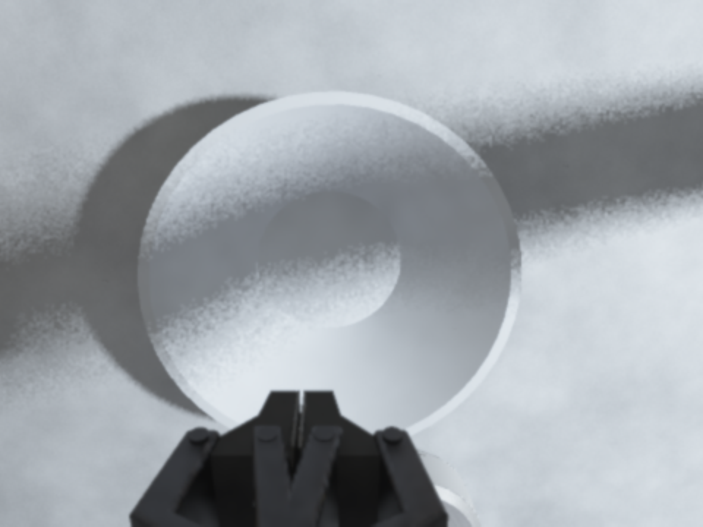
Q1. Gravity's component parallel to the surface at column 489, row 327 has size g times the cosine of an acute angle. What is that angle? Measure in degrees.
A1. 45

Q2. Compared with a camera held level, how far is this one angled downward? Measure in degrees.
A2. 72

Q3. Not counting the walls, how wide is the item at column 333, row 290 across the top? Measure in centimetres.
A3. 15

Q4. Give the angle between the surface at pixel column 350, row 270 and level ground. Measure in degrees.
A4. 0

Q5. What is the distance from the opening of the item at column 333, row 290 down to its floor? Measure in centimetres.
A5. 4

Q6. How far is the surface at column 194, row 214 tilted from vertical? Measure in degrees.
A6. 45

